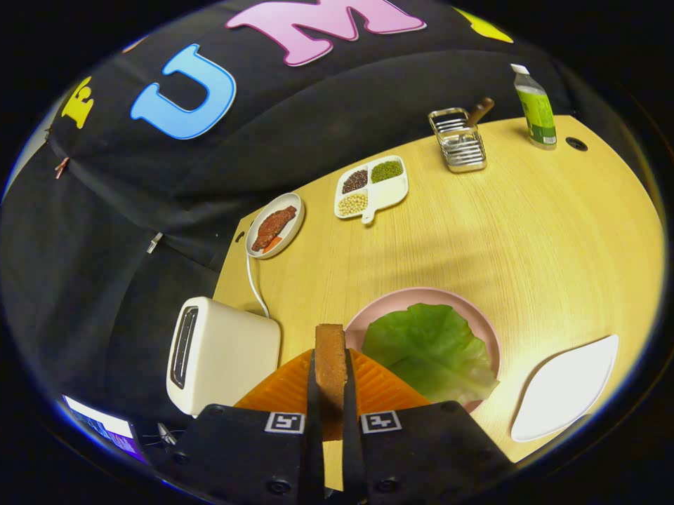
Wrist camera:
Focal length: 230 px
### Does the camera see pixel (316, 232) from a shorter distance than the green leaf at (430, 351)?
Nope.

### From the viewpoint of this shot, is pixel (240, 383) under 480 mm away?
Yep.

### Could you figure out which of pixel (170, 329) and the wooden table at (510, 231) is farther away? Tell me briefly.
Pixel (170, 329).

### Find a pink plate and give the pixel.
(401, 297)

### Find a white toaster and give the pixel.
(220, 353)

